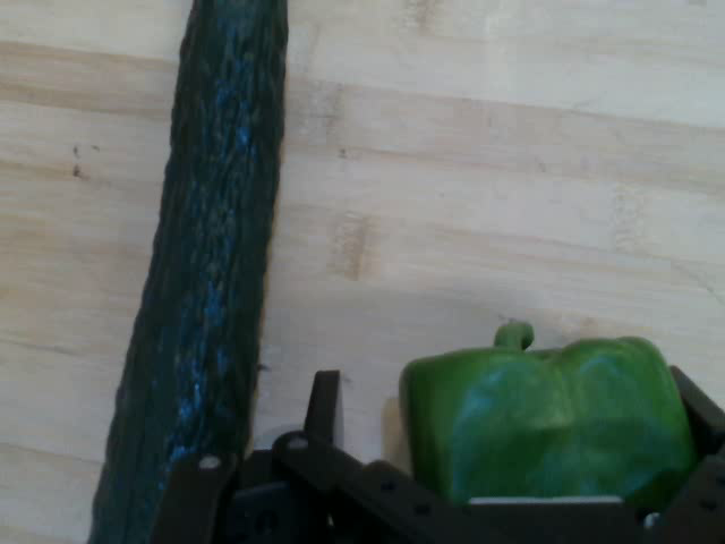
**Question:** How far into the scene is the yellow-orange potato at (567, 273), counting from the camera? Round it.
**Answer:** no yellow-orange potato in view

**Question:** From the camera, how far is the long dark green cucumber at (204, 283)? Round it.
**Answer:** about 19 cm

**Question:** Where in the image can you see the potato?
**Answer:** not in this picture

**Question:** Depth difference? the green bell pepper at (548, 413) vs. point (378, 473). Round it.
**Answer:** about 3 cm

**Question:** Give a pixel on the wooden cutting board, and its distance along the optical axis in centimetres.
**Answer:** (510, 171), 23 cm

